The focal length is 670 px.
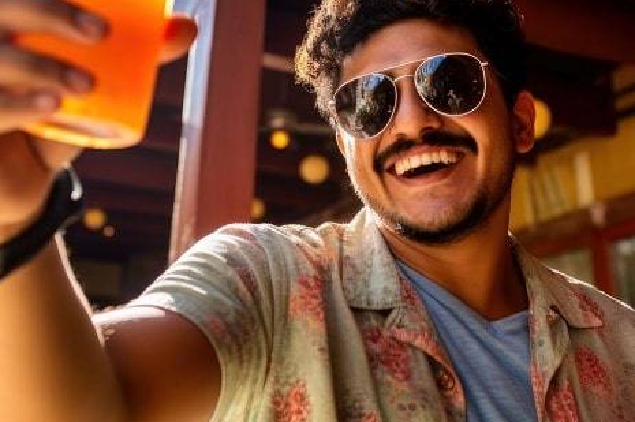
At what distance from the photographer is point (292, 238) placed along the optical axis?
133 centimetres

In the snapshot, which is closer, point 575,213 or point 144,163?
point 575,213

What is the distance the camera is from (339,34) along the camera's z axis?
176 cm

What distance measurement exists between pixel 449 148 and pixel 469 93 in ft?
0.52

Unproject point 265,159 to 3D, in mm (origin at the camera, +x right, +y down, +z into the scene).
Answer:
(-503, -501, 6434)

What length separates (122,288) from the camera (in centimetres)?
1407

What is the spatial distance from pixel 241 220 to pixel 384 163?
4.62ft

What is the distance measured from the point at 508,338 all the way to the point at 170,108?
497 centimetres

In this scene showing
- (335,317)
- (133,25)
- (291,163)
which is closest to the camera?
(133,25)

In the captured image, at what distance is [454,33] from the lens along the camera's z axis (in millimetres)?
1723

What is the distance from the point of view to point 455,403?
1220mm

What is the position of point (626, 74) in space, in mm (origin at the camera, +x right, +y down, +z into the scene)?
(2344, -1042, 5182)

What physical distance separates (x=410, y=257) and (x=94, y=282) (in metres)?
13.5

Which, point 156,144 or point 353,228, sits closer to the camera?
point 353,228

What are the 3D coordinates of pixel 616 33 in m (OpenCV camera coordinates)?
(1.75, -1.05, 3.99)

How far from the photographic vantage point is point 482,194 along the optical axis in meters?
1.53

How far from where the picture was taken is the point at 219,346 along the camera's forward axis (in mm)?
1015

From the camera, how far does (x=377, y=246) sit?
4.69ft

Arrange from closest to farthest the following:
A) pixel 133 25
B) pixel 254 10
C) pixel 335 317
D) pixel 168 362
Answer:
pixel 133 25 → pixel 168 362 → pixel 335 317 → pixel 254 10

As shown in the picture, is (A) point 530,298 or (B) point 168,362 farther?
(A) point 530,298

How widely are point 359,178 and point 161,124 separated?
4655mm

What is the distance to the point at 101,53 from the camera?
2.10 ft

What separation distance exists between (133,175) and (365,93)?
18.5 feet
